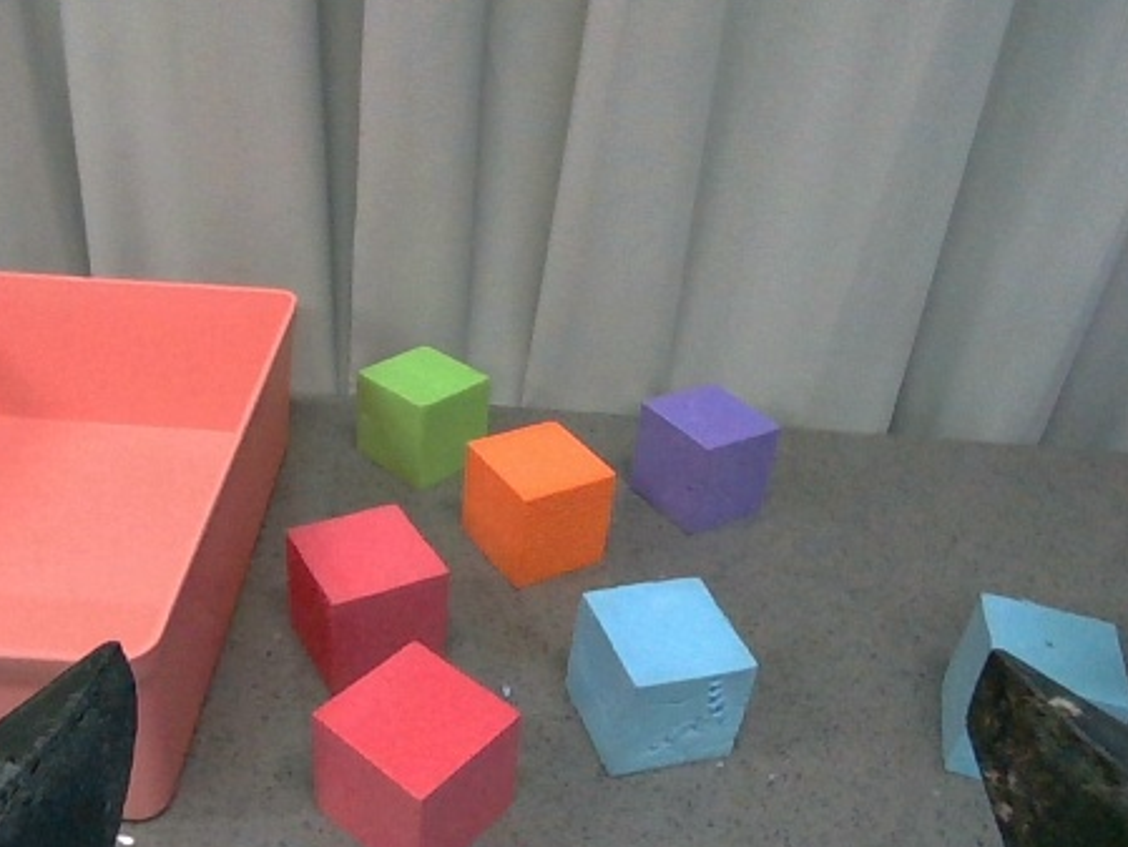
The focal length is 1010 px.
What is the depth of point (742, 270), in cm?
66.8
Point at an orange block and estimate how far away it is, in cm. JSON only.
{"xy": [538, 496], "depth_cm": 52.6}
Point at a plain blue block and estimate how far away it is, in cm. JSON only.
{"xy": [661, 667], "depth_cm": 42.3}
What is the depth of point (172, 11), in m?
0.595
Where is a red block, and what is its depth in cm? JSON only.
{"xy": [415, 747], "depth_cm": 38.0}
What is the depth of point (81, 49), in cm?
61.1
